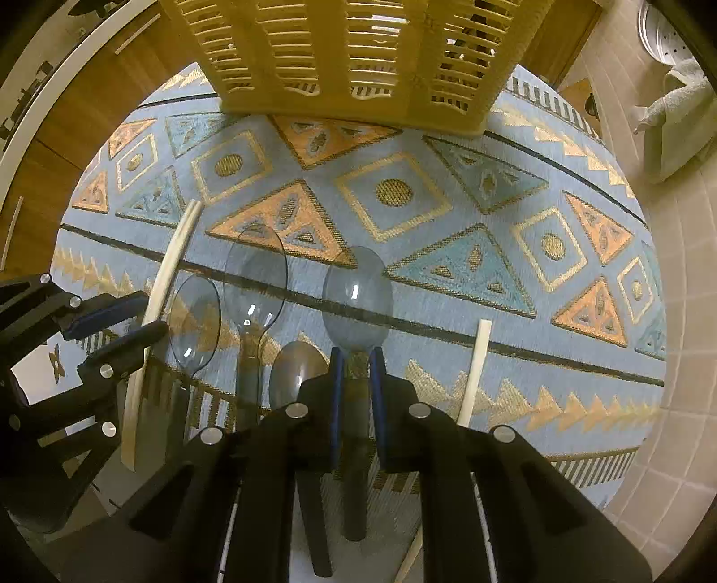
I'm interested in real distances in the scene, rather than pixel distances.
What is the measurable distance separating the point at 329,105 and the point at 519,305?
15.9 cm

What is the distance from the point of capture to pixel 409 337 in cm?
13.2

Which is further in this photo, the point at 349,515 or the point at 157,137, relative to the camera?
the point at 157,137

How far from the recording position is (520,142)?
145 millimetres

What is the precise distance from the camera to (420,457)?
67 millimetres

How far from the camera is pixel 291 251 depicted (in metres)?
0.14

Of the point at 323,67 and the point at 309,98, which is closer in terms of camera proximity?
the point at 323,67

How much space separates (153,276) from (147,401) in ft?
0.27

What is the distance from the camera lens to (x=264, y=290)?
135 millimetres

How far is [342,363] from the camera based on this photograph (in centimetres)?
10.7

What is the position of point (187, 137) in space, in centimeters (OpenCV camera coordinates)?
(-12.6, -11.4, 15.0)

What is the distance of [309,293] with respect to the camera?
0.443ft

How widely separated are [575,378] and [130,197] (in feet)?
1.09

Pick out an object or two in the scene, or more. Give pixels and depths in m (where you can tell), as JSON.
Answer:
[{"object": "basket", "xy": [359, 54]}, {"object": "tiled wall", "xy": [681, 314]}, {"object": "clear grey spoon", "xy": [357, 296]}, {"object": "single cream chopstick", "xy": [475, 372], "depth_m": 0.127}, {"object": "grey cloth", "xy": [677, 117]}]

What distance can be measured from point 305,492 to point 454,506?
0.11 metres

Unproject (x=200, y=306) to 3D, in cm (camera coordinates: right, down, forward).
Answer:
(-8.7, 0.8, 13.5)

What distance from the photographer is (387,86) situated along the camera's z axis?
0.386 feet
